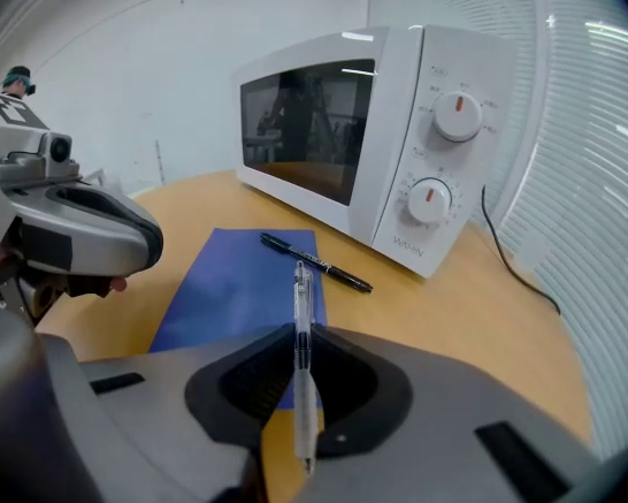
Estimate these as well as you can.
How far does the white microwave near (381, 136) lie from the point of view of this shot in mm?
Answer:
About 140 mm
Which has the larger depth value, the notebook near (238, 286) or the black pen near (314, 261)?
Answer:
The black pen
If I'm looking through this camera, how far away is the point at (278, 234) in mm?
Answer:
About 241 mm
